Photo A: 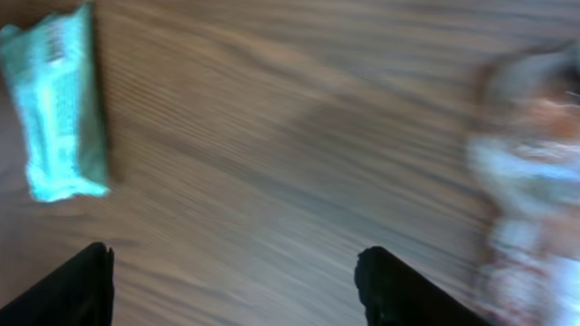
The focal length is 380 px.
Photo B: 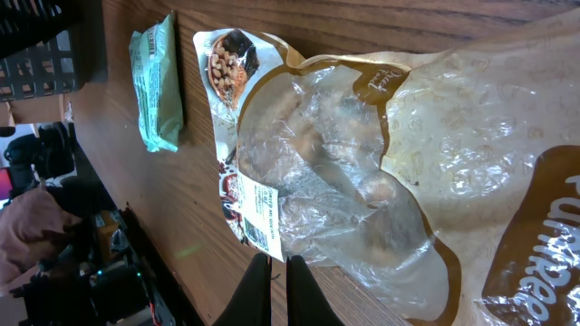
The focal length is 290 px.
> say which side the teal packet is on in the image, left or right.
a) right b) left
b
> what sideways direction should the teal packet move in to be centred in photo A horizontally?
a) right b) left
a
